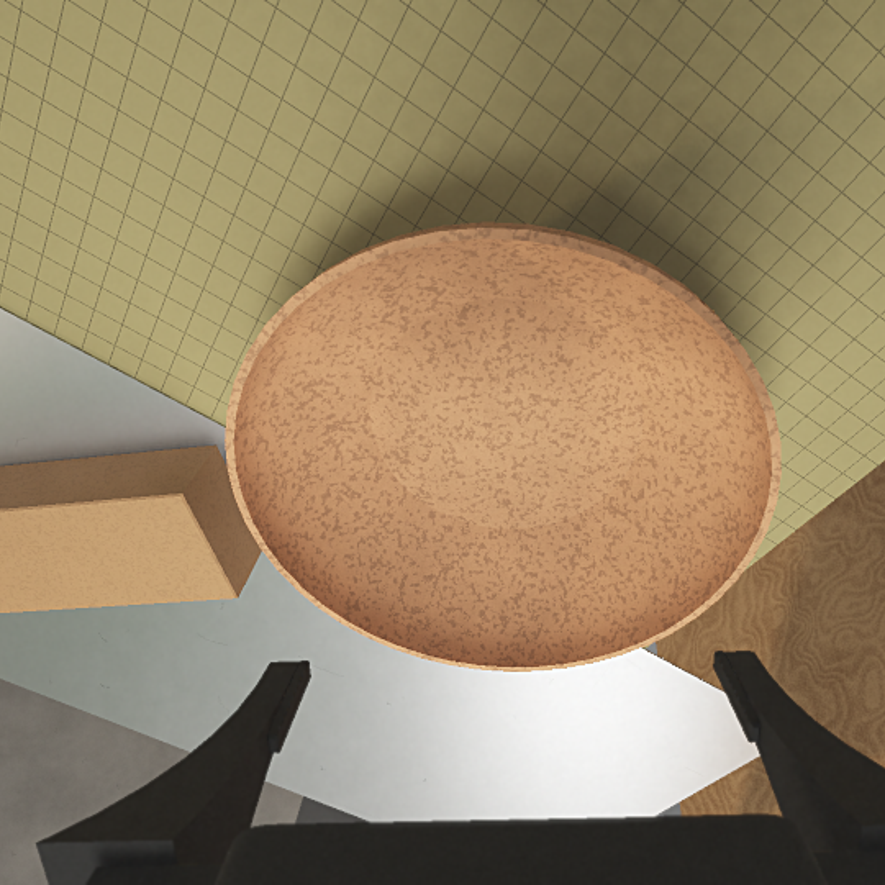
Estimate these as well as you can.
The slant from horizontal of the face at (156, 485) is 90°.
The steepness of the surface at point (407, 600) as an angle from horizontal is 58°.
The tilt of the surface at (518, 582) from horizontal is 42°.
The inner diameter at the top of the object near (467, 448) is 17.3 centimetres.
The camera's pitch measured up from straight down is 36°.
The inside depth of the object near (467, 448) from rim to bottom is 4.4 centimetres.
